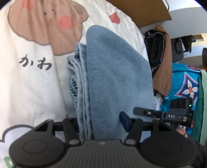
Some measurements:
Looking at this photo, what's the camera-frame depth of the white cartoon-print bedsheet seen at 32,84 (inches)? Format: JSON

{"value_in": 3.9}

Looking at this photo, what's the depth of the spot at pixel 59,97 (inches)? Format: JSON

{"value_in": 4.9}

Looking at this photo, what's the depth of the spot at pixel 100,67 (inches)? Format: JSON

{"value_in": 4.4}

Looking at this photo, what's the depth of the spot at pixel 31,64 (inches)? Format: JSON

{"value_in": 3.9}

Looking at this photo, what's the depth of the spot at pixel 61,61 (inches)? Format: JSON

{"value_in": 5.3}

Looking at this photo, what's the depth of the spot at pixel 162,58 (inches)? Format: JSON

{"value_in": 12.5}

